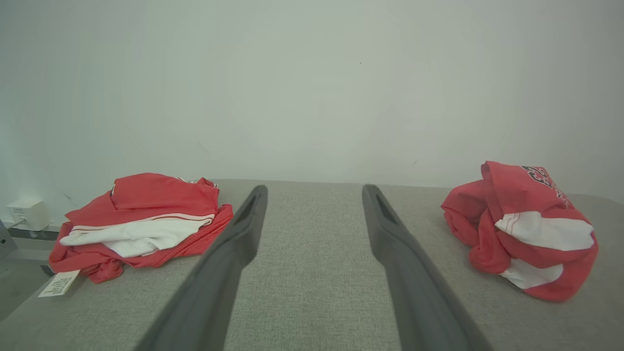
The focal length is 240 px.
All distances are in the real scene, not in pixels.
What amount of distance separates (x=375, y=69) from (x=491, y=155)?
407mm

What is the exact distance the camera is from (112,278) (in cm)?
26.4

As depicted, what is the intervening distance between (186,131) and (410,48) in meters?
0.601

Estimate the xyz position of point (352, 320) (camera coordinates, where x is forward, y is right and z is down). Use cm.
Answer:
(22.8, 3.8, 13.1)

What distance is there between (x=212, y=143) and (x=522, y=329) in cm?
68.8

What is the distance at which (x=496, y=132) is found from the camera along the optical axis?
2.061ft

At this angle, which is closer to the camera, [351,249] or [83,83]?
[351,249]

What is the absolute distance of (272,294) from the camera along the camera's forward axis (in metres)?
0.250

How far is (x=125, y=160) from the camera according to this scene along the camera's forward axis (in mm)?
660

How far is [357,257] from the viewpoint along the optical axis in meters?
0.298

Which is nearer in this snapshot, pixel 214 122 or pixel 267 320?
pixel 267 320

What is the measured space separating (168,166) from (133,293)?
0.503 m

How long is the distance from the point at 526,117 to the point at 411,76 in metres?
0.339

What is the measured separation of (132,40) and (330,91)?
48.9 cm

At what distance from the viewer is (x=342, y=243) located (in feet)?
1.044

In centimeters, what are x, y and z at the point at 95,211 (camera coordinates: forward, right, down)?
(30.6, -29.3, 3.5)

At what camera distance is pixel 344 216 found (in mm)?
378

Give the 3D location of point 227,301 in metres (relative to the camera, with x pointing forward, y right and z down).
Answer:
(0.070, -0.026, 0.034)

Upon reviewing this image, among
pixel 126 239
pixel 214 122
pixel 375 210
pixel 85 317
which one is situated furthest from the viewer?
pixel 214 122

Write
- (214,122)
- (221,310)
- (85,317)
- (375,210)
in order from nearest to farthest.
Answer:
1. (221,310)
2. (375,210)
3. (85,317)
4. (214,122)

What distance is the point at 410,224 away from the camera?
0.364 m

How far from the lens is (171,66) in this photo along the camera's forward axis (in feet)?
1.853

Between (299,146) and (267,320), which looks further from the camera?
(299,146)
